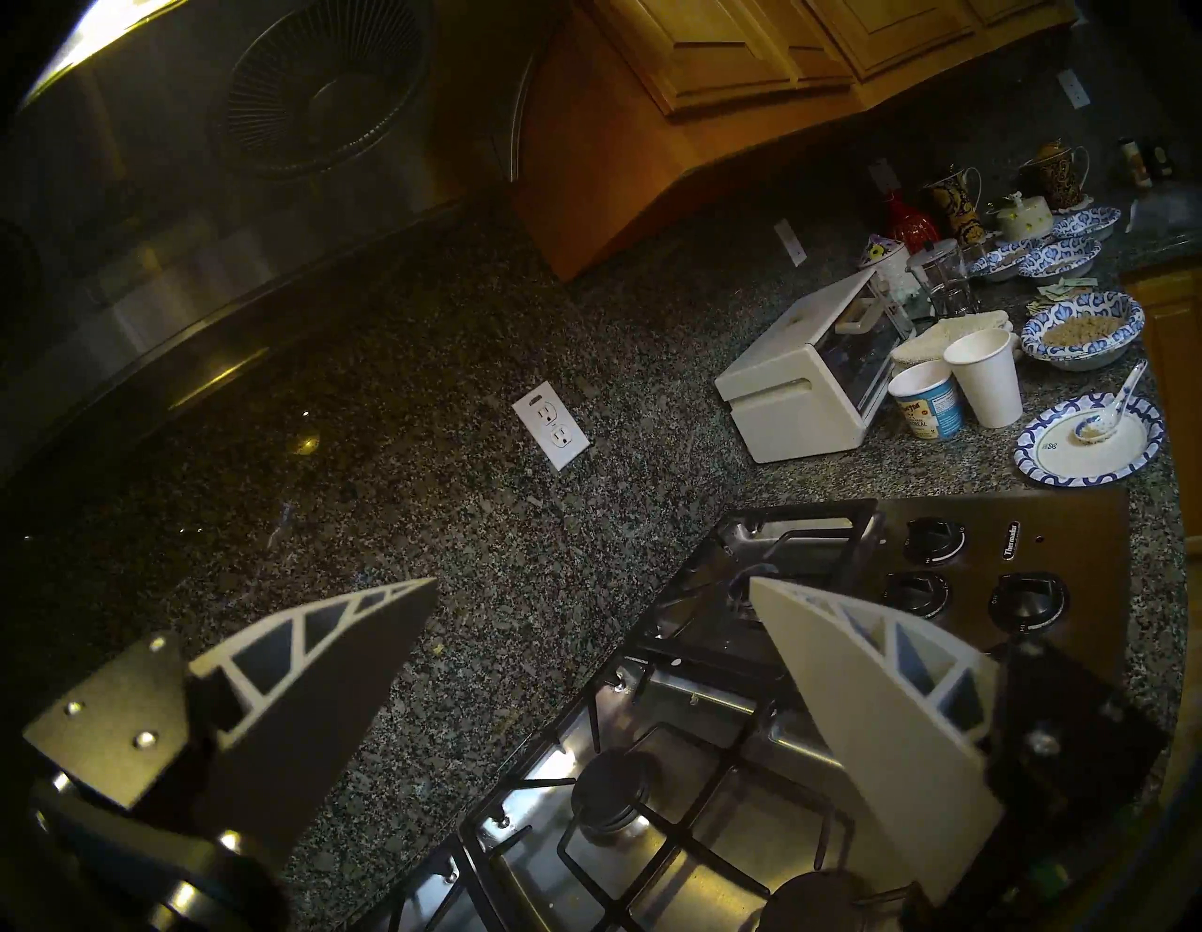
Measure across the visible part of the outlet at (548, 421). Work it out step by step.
Actual size ≈ 11.2 cm
Opposite edges: (528, 392), (574, 457)
Size in the image = √((574 − 528)² + (457 − 392)²) = 80 px
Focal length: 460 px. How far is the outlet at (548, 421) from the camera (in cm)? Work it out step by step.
Distance from the camera = focal length × actual size / size in the image = 460 × 11.2 / 80 = 64.4 cm
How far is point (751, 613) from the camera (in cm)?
52.0
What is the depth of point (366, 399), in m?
0.525
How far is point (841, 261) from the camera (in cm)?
115.8
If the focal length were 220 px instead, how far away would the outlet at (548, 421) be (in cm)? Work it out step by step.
Distance from the camera = focal length × actual size / size in the image = 220 × 11.2 / 80 = 30.8 cm
